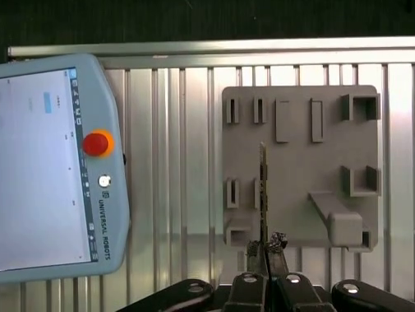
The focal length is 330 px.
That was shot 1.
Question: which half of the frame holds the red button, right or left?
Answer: left

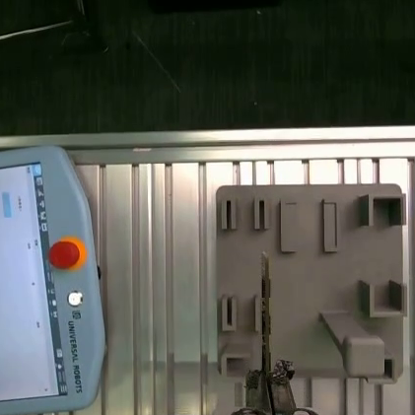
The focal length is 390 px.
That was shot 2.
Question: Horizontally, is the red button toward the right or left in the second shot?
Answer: left

